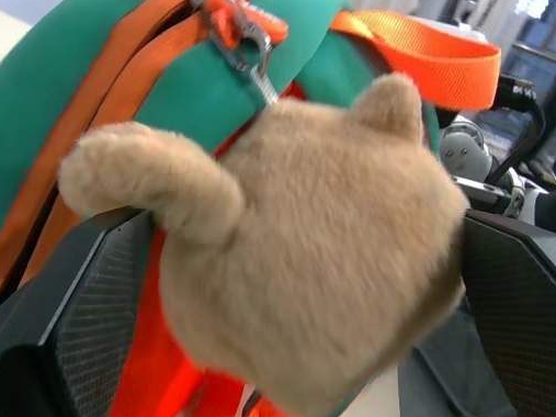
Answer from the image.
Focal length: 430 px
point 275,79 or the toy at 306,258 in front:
toy at 306,258
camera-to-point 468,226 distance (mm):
92
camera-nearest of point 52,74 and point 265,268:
point 265,268
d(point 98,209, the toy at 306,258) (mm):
44
